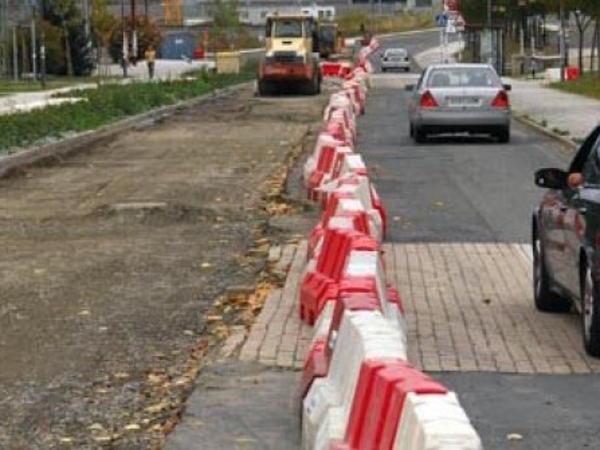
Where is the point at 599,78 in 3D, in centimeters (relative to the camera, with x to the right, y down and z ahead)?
(1000, -489, 6304)

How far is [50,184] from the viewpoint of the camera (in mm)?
23557

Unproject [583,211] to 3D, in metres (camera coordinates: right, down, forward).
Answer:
(1.57, -0.07, 10.48)

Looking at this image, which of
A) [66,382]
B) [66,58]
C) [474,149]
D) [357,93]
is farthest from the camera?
[66,58]

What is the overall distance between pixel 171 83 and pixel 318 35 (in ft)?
34.6

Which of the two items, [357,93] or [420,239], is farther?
[357,93]

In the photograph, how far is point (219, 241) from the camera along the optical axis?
16612 millimetres

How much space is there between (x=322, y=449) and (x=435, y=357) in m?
3.21

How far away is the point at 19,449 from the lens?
7853mm

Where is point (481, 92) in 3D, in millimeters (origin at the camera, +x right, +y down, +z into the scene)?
(3101, -2275, 32350)

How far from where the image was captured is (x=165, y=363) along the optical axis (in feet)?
33.0

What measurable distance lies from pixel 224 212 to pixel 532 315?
25.9 feet

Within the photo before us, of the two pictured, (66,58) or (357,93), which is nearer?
(357,93)

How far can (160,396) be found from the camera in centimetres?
907

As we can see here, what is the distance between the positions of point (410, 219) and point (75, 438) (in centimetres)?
1092

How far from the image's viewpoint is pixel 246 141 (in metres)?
33.6

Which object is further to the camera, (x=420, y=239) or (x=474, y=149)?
(x=474, y=149)

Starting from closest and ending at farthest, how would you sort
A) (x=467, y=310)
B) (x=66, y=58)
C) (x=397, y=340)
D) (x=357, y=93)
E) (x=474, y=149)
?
1. (x=397, y=340)
2. (x=467, y=310)
3. (x=474, y=149)
4. (x=357, y=93)
5. (x=66, y=58)

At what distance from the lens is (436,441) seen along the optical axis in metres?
4.66

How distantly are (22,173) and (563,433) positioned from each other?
18299 mm

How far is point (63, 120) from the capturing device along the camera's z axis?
115ft

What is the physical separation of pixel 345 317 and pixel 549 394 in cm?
181

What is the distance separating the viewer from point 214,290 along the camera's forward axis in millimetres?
13106
